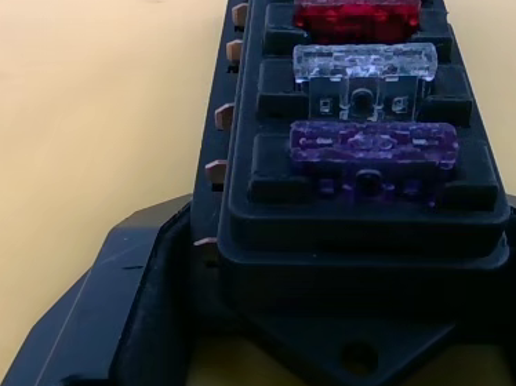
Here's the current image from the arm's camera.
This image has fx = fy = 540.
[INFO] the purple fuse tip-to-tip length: 21mm
